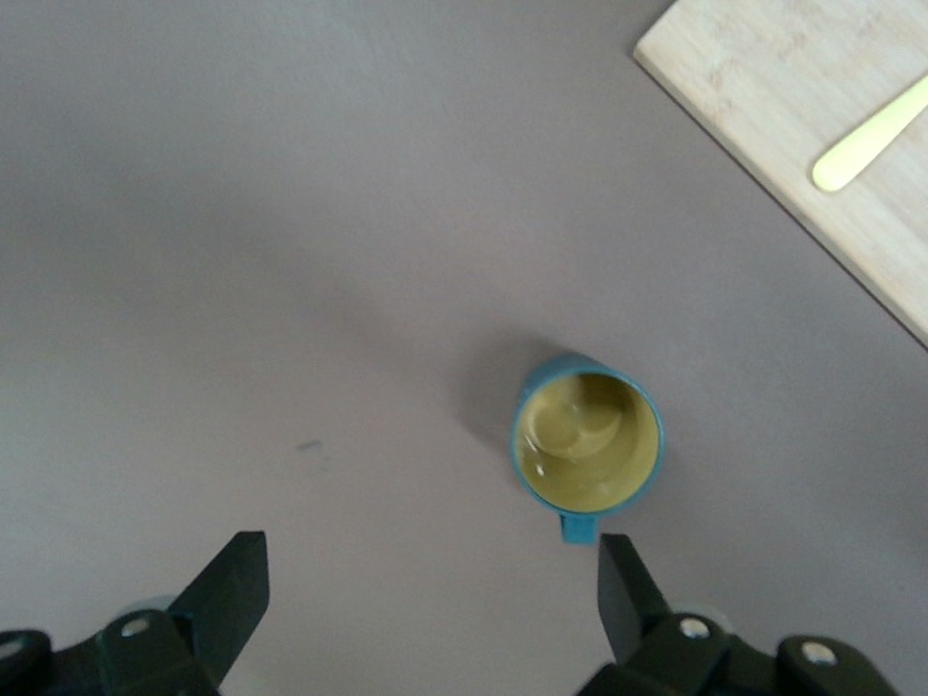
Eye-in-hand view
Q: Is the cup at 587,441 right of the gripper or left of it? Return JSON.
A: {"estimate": "right"}
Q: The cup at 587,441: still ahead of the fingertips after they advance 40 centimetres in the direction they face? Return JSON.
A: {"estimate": false}
